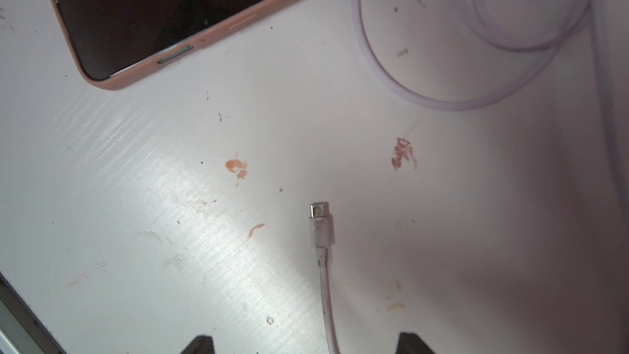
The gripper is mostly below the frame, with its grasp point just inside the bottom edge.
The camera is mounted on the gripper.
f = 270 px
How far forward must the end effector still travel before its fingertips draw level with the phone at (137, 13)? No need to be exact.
~0.11 m
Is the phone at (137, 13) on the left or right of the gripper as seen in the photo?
left
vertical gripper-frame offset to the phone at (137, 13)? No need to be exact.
up 0.11 m
